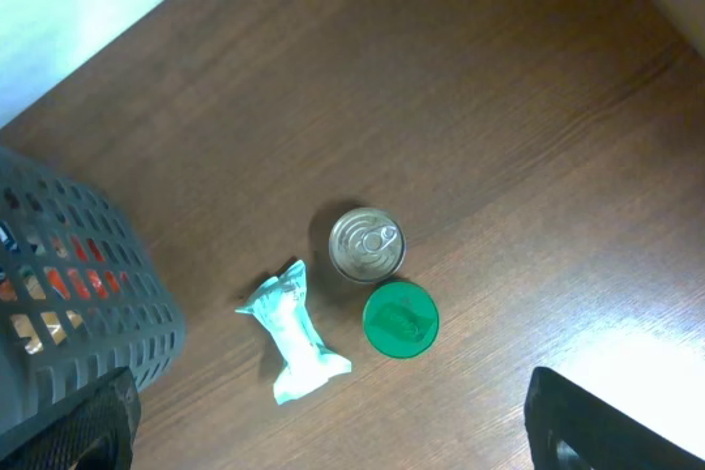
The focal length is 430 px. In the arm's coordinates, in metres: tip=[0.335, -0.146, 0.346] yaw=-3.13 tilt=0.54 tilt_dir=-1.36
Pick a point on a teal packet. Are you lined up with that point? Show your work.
Teal packet: at (297, 336)
Where the gripper would land: (373, 304)
Offset right in the image ≈ -0.076 m
Offset up in the image ≈ -0.035 m
Image right, in the arm's axes = (cos(yaw), sin(yaw)) = (cos(-3.13), sin(-3.13)) = (-1.000, -0.012)
Image up, in the arm's axes = (-sin(yaw), cos(yaw)) = (0.012, -1.000)
Move = offset right × image right + offset up × image up = -0.076 × (-1.000, -0.012) + (-0.035) × (0.012, -1.000) = (0.076, 0.036) m
Goal = tip + move = (0.335, -0.146) + (0.076, 0.036) = (0.411, -0.110) m
Distance to move = √(0.076² + 0.036²) = 0.084 m
Lined up (within 0.02 m)? 0.084 ≥ 0.02, so no
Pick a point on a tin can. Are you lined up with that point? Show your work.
Tin can: at (366, 244)
Where the gripper would land: (373, 304)
Offset right in the image ≈ -0.009 m
Offset up in the image ≈ 0.055 m
Image right, in the arm's axes = (cos(yaw), sin(yaw)) = (cos(-3.13), sin(-3.13)) = (-1.000, -0.012)
Image up, in the arm's axes = (-sin(yaw), cos(yaw)) = (0.012, -1.000)
Move = offset right × image right + offset up × image up = -0.009 × (-1.000, -0.012) + 0.055 × (0.012, -1.000) = (0.010, -0.055) m
Goal = tip + move = (0.335, -0.146) + (0.010, -0.055) = (0.345, -0.201) m
Distance to move = √(0.010² + (-0.055)²) = 0.056 m
Lined up (within 0.02 m)? 0.056 ≥ 0.02, so no
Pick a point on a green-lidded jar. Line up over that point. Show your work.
Green-lidded jar: at (400, 320)
Where the gripper would land: (373, 304)
Offset right in the image ≈ 0.022 m
Offset up in the image ≈ -0.013 m
Image right, in the arm's axes = (cos(yaw), sin(yaw)) = (cos(-3.13), sin(-3.13)) = (-1.000, -0.012)
Image up, in the arm's axes = (-sin(yaw), cos(yaw)) = (0.012, -1.000)
Move = offset right × image right + offset up × image up = 0.022 × (-1.000, -0.012) + (-0.013) × (0.012, -1.000) = (-0.022, 0.013) m
Goal = tip + move = (0.335, -0.146) + (-0.022, 0.013) = (0.313, -0.133) m
Distance to move = √((-0.022)² + 0.013²) = 0.026 m
Lined up before the move (within 0.02 m)? 0.026 ≥ 0.02, so no
